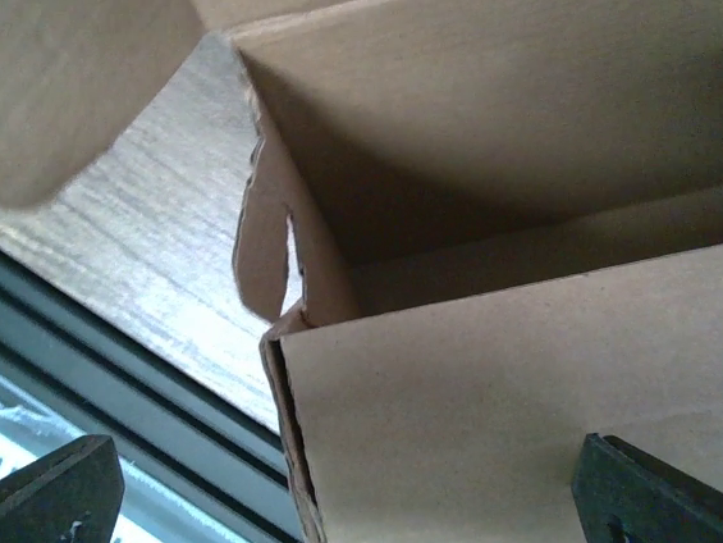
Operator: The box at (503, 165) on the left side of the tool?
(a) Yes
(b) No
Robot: (b)
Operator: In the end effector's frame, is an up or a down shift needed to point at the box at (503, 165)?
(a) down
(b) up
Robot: (b)
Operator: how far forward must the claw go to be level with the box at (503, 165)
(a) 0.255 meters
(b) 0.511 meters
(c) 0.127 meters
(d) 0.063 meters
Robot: (c)
